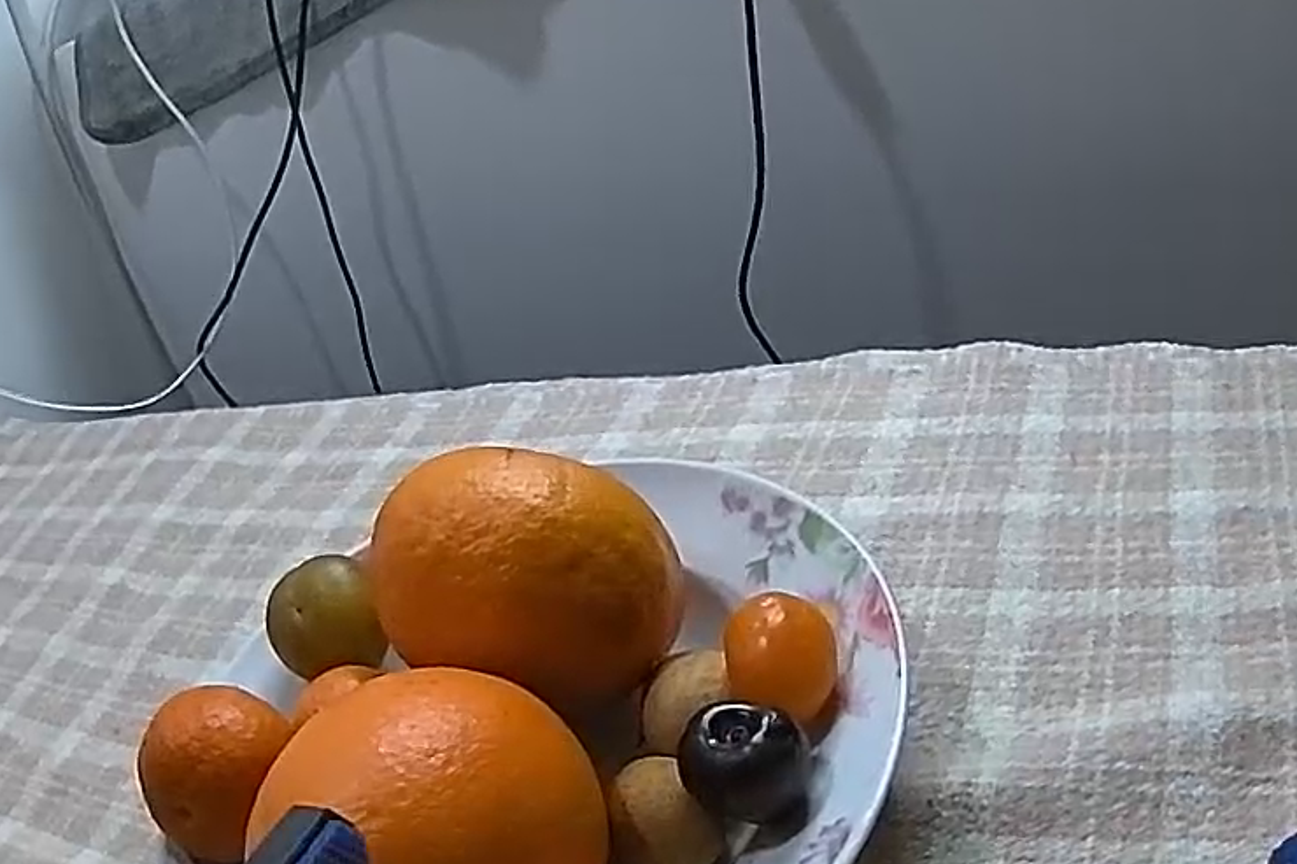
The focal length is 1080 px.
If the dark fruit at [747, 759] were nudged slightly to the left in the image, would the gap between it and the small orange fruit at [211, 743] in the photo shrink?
Yes
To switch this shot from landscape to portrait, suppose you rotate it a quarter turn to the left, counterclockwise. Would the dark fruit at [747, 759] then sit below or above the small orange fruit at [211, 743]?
Above
